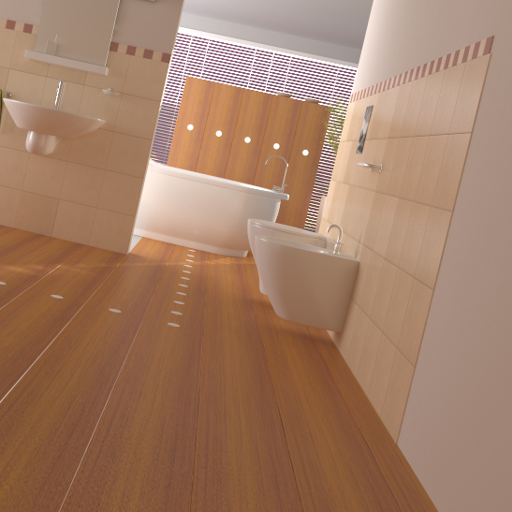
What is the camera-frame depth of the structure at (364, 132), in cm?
475.5
